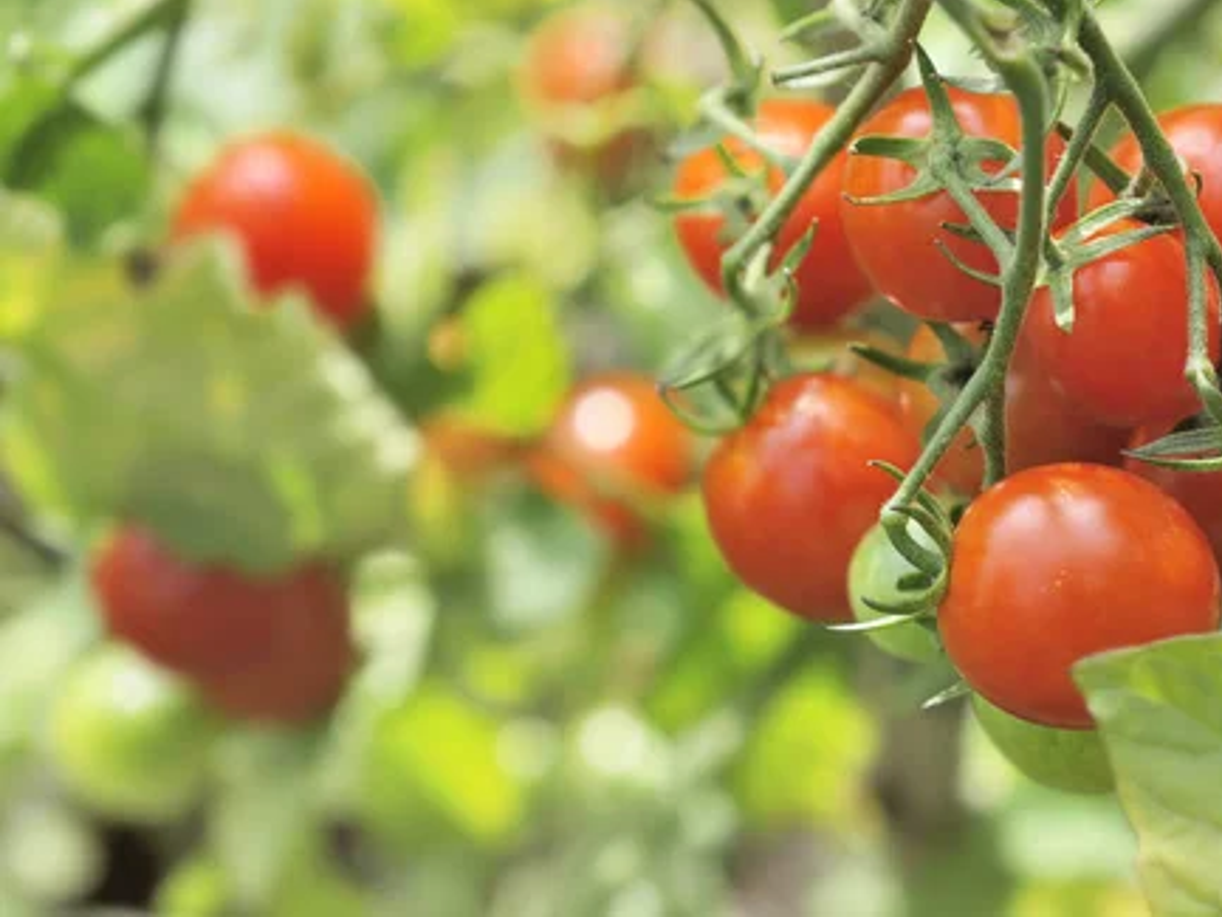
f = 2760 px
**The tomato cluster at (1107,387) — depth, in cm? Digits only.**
31

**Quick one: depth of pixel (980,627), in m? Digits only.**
0.30

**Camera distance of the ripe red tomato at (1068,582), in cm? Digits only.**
30

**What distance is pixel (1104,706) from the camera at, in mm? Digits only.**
305

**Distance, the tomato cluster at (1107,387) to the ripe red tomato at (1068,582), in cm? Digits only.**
2

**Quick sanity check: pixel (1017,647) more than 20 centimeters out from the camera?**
Yes

